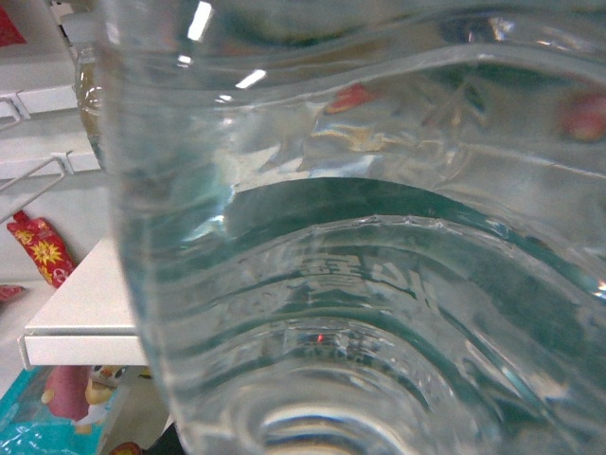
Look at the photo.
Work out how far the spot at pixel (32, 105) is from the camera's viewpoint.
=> 53.9 cm.
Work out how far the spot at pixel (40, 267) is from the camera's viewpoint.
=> 75.2 cm.
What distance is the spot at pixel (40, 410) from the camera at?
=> 50.4 cm.
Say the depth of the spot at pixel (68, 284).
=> 39.2 cm.
